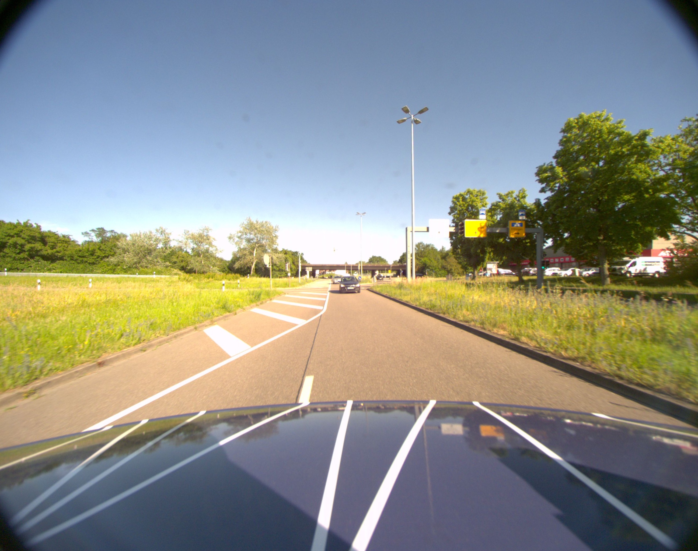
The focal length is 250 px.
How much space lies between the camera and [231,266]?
7456cm

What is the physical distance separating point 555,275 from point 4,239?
3334 inches

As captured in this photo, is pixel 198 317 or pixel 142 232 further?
pixel 142 232

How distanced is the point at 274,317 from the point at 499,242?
112ft

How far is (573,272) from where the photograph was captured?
3409 cm

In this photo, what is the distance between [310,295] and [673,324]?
18.2 metres

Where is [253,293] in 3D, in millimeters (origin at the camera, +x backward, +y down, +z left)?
(-15433, 982, 6097)

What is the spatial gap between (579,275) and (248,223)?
64.3m

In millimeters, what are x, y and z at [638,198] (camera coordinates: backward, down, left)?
(-18562, -6010, -21835)

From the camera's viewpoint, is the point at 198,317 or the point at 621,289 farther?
the point at 621,289

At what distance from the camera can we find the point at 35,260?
40.4 meters

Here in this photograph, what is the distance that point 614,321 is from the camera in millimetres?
5038

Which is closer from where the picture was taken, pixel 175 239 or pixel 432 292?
pixel 432 292

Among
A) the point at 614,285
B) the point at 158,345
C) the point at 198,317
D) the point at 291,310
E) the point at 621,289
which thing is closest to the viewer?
the point at 158,345

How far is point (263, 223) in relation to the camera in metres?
61.7

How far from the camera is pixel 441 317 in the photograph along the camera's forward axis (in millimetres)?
8175

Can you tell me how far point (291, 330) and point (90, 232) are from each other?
11042 cm

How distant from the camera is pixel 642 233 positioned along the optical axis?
61.1ft

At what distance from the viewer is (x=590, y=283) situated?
89.6 feet

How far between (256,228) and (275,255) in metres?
8.82

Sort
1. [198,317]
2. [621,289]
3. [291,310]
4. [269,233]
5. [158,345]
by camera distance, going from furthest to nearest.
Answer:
1. [269,233]
2. [621,289]
3. [291,310]
4. [198,317]
5. [158,345]

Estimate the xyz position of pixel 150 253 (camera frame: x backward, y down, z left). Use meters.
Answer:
(-50.87, -5.11, 41.45)

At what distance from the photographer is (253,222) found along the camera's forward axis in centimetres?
5881
